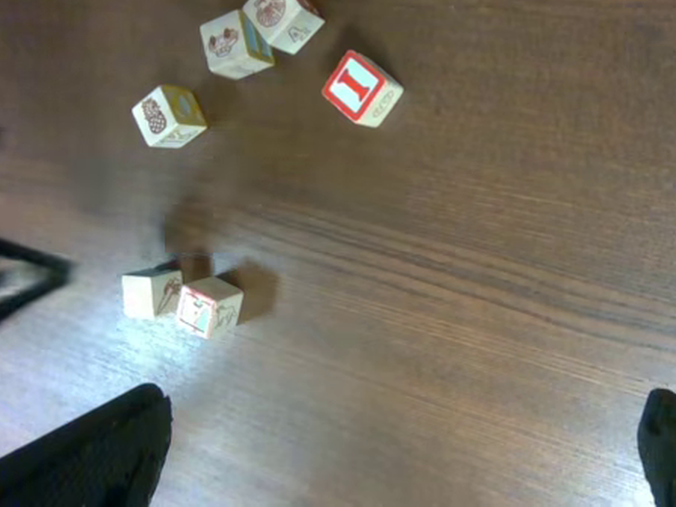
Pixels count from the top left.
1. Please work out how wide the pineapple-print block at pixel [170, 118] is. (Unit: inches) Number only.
1.7
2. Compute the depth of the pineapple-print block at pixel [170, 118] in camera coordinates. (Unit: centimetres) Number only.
32.5
